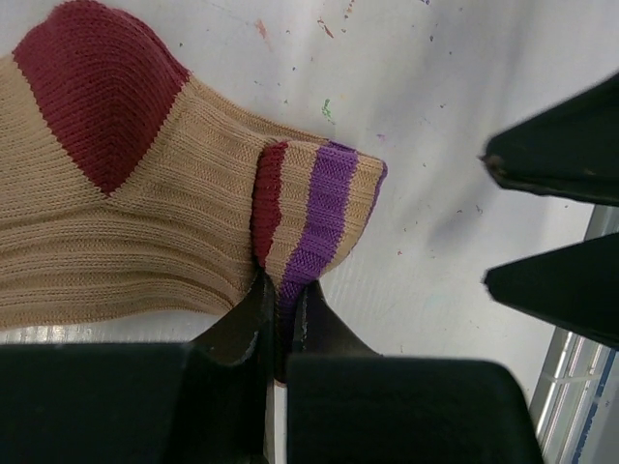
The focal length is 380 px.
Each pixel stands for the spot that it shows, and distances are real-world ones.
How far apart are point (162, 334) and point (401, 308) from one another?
118mm

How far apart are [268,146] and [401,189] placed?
0.261ft

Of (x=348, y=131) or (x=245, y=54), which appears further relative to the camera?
(x=348, y=131)

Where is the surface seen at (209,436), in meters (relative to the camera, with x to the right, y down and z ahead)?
(-0.012, 0.024, 0.045)

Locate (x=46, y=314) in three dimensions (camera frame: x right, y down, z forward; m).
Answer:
(-0.081, 0.025, 0.116)

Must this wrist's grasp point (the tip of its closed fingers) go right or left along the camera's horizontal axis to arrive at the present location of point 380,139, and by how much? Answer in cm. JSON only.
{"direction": "right", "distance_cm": 3.9}

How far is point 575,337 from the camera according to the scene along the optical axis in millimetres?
272

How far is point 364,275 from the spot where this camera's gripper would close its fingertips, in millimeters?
47

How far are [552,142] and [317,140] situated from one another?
86mm

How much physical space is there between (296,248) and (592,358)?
0.946 ft

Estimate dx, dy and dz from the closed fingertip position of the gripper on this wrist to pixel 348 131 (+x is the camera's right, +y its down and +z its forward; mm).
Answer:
(23, -62, 14)

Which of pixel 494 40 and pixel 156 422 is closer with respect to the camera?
pixel 156 422

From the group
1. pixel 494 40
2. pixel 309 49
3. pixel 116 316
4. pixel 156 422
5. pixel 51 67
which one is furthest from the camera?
pixel 494 40

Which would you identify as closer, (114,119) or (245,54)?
(114,119)

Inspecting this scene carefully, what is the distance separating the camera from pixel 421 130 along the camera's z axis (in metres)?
0.180

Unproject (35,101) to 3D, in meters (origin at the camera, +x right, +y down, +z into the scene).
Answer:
(-0.074, -0.036, 0.101)

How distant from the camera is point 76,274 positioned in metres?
0.114

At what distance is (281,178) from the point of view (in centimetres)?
12.5

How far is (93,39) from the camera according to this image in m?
0.097

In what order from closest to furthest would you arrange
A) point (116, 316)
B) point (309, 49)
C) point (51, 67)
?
1. point (51, 67)
2. point (116, 316)
3. point (309, 49)

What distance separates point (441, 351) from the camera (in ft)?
0.716

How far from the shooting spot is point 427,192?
0.189 metres

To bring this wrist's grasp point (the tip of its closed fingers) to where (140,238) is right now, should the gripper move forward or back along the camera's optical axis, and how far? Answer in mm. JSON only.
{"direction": "back", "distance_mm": 30}

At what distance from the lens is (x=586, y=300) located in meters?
0.137

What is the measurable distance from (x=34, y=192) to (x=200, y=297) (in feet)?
0.202

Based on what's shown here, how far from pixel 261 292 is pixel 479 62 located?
0.159 metres

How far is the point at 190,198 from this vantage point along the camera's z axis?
0.125m
